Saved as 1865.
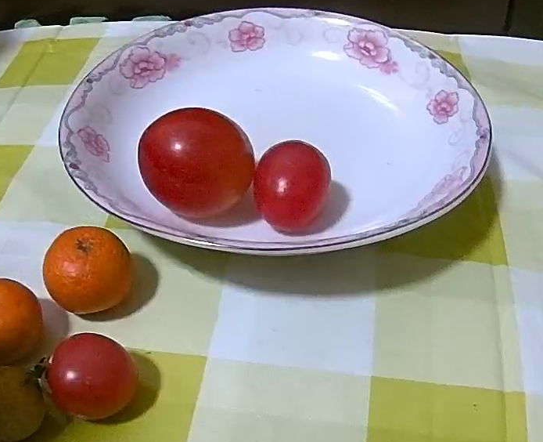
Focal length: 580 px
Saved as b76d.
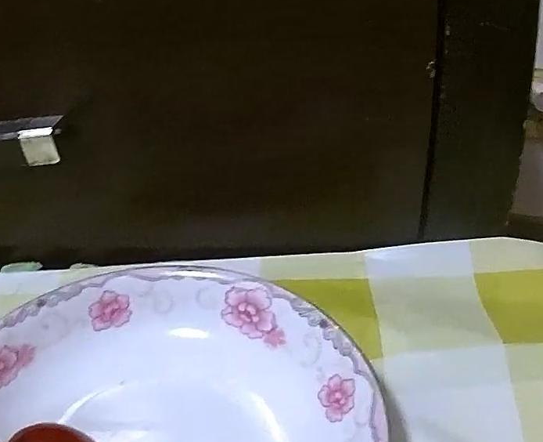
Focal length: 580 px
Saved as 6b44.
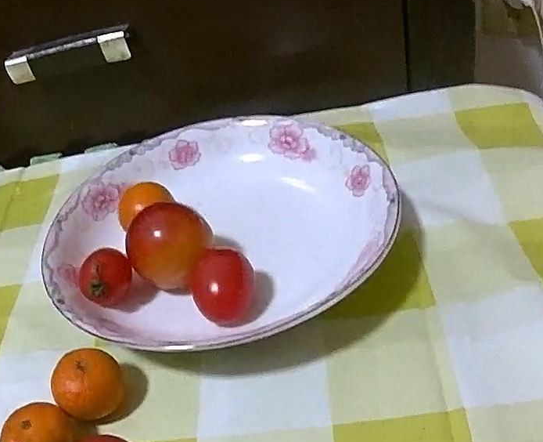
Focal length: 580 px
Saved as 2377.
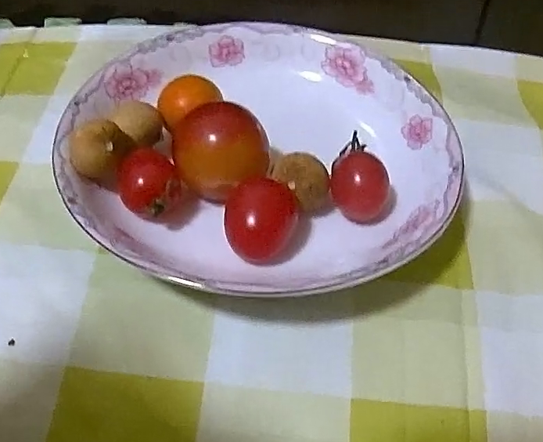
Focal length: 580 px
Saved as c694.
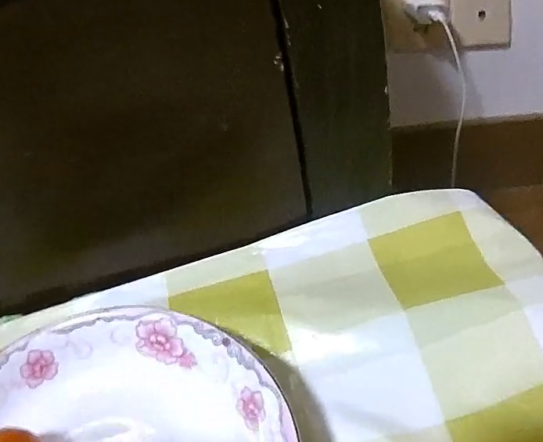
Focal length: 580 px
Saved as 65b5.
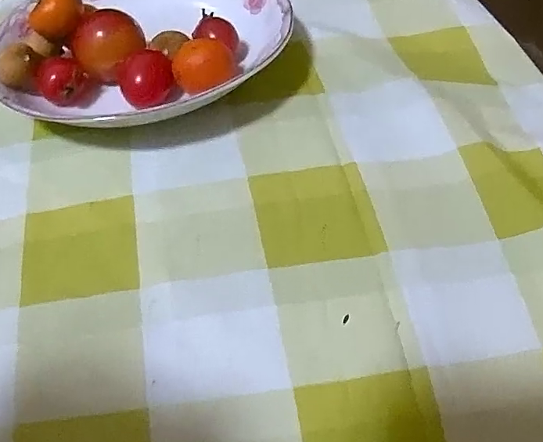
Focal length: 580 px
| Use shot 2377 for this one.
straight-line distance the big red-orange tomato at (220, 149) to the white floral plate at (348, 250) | 0.068 meters |
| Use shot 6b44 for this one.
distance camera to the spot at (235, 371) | 0.255 meters |
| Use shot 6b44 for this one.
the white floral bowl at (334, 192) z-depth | 0.326 meters |
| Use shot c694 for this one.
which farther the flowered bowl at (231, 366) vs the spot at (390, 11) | the spot at (390, 11) |
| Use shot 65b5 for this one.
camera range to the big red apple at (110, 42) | 0.309 meters |
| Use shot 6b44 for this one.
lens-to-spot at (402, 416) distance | 0.225 meters |
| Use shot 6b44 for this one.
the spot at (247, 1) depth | 0.372 meters |
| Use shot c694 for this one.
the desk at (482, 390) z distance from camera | 0.242 meters |
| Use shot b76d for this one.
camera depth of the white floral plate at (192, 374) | 0.242 meters |
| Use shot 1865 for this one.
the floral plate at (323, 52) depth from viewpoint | 0.310 meters |
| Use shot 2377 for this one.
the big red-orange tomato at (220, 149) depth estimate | 0.242 meters |
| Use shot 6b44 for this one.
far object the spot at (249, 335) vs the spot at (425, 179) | the spot at (425, 179) |
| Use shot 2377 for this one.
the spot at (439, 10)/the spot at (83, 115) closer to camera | the spot at (83, 115) |
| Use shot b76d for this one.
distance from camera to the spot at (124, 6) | 0.256 meters |
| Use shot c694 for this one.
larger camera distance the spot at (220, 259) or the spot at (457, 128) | the spot at (457, 128) |
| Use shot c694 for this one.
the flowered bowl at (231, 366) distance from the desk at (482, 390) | 0.113 meters |
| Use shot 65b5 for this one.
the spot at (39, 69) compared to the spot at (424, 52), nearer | the spot at (39, 69) |
